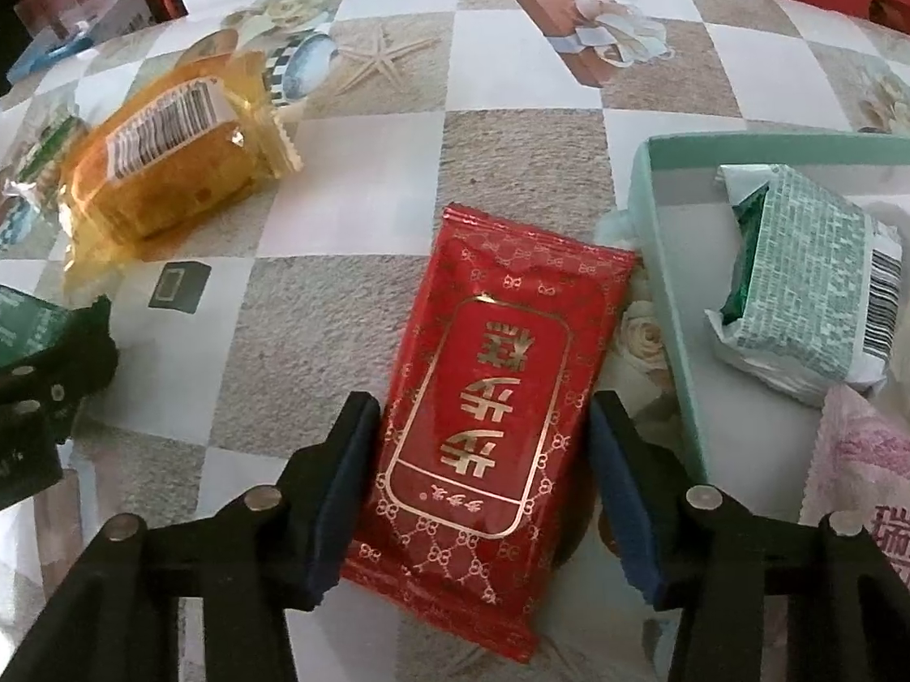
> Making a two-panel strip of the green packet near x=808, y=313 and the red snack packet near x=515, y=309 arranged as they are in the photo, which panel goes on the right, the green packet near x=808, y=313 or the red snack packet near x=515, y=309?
the green packet
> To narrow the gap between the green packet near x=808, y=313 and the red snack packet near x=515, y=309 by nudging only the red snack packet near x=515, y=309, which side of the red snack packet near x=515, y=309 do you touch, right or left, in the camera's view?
left
